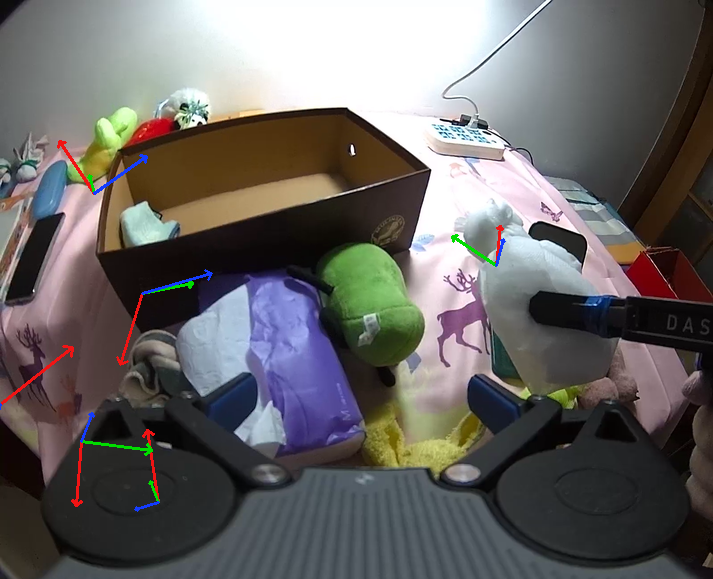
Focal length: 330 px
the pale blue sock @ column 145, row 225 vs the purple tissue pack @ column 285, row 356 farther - the pale blue sock
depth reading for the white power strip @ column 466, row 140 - 23.1 in
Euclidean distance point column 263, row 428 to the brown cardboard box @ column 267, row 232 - 5.8 in
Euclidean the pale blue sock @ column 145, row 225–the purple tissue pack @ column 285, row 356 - 9.1 in
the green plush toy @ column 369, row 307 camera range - 9.1 in
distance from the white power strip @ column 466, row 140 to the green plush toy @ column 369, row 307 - 20.2 in
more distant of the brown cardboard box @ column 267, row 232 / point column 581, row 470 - the brown cardboard box @ column 267, row 232
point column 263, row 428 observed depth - 6.2 in
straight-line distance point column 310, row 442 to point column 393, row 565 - 6.1 in
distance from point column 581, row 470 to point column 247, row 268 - 10.1 in
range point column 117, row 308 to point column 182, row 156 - 7.9 in
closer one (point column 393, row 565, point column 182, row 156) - point column 393, row 565
